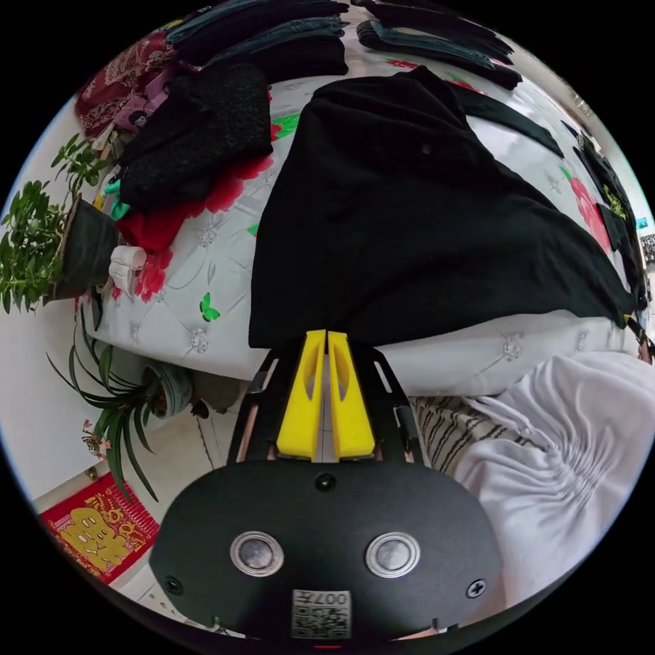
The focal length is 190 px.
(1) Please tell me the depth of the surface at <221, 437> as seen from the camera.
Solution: 1337mm
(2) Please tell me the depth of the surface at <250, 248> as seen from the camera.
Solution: 235mm
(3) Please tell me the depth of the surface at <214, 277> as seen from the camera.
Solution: 245mm
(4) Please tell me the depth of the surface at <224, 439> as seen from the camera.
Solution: 1329mm
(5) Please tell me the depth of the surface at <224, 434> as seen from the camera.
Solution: 1329mm
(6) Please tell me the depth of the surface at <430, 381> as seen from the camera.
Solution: 217mm
